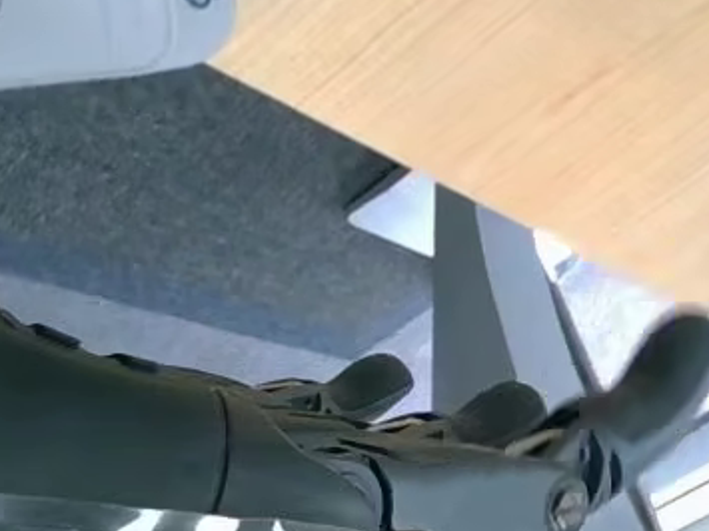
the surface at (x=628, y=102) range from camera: 39 cm
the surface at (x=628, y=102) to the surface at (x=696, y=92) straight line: 4 cm
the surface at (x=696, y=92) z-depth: 40 cm
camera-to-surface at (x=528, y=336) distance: 140 cm
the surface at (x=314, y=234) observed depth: 168 cm
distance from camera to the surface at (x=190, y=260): 166 cm
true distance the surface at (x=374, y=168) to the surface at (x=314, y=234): 20 cm
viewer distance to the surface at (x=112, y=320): 177 cm
